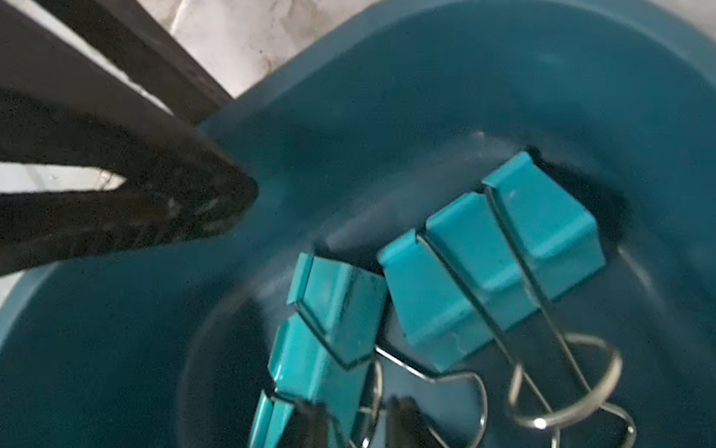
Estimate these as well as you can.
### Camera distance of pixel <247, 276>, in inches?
about 6.1 in

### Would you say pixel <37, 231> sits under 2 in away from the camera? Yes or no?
no

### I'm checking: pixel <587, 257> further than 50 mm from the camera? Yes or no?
yes

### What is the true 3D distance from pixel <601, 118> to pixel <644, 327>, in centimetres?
about 5.3 cm

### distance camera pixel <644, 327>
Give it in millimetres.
about 132 mm

